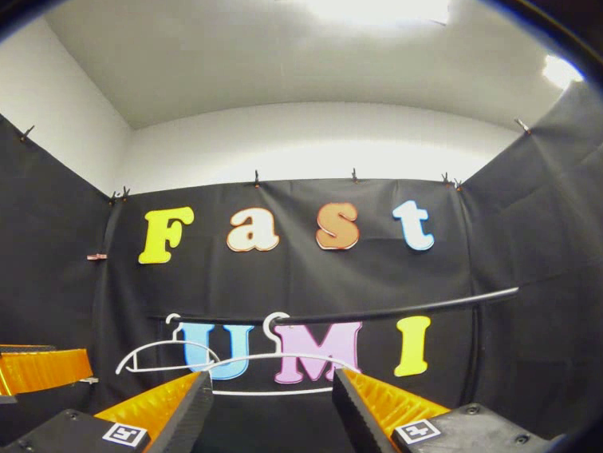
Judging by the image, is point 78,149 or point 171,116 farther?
point 171,116

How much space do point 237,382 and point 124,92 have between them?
251.0 centimetres

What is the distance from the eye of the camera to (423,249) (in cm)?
107.5

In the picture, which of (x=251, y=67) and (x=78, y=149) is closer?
(x=78, y=149)

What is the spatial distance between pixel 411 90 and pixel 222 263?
2333 mm

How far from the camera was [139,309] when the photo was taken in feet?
2.957

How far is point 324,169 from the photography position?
5.371ft

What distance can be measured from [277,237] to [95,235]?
94.2 cm

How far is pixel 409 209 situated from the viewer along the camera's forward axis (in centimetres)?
118.2

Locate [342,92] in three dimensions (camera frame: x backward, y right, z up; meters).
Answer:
(-1.980, 0.399, 1.356)

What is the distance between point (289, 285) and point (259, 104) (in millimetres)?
1857

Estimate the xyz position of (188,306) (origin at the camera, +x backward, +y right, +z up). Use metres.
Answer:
(-0.925, -0.459, -0.365)

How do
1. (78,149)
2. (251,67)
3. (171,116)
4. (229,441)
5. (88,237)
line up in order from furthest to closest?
(171,116), (251,67), (78,149), (88,237), (229,441)

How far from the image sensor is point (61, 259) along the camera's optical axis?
0.758m

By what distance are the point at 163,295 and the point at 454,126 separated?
280.2 cm

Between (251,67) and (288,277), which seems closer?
(288,277)

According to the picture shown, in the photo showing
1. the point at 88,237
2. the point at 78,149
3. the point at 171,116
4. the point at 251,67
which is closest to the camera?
the point at 88,237

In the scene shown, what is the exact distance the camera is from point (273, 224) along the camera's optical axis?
1.124 meters

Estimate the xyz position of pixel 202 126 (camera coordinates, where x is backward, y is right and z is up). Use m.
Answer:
(-1.893, -0.794, 0.976)

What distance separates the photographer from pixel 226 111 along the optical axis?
6.540 ft

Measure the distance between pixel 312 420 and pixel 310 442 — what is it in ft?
0.398

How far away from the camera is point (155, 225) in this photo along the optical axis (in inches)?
43.71

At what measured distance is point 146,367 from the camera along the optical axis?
77.9 cm
